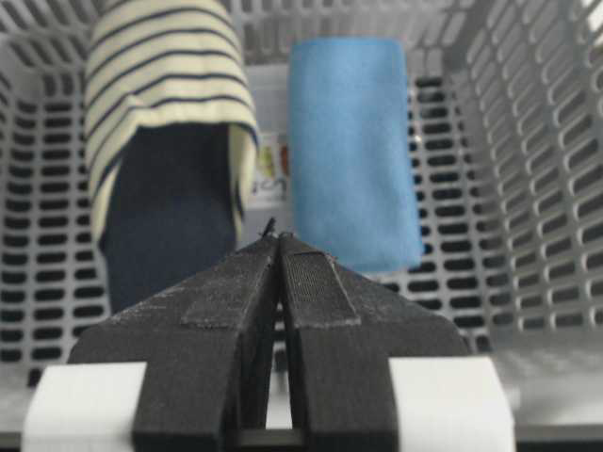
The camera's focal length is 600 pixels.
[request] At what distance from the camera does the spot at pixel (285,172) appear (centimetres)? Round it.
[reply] Estimated at 43cm.
